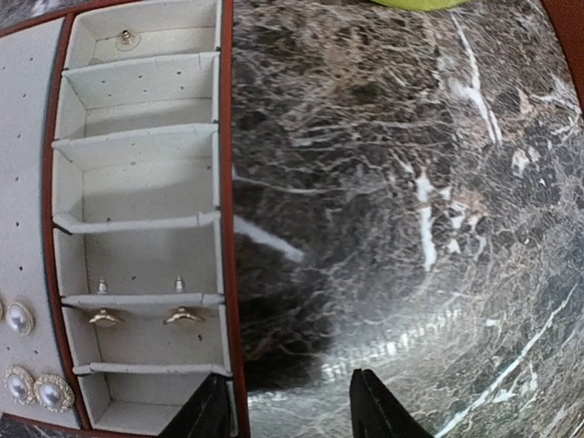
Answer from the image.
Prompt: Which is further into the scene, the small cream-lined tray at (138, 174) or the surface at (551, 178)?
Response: the surface at (551, 178)

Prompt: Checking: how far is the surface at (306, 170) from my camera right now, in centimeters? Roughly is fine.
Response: 11 centimeters

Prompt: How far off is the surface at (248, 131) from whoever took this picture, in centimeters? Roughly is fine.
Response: 11 centimeters

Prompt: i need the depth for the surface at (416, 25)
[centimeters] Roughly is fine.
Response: 12 centimeters

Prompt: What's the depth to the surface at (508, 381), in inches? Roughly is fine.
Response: 5 inches

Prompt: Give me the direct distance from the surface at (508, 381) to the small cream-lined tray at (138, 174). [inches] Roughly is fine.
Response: 8 inches

